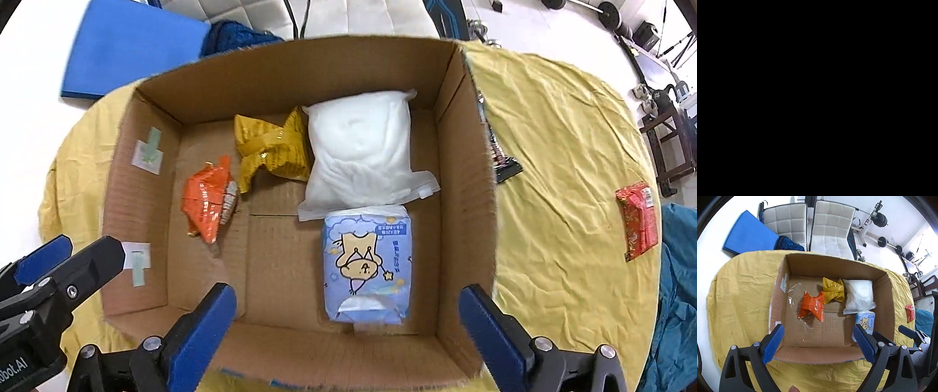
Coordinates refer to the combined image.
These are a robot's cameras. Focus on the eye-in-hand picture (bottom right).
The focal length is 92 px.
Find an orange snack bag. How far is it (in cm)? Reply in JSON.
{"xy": [812, 307], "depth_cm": 23.5}
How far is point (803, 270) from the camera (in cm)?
27.7
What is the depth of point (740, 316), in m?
0.24
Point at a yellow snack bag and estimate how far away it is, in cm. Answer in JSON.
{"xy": [833, 289], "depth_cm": 26.9}
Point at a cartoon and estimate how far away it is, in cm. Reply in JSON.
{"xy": [865, 320], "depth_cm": 24.7}
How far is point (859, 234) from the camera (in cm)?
155.7
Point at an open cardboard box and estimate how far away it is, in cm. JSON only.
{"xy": [883, 289], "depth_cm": 26.0}
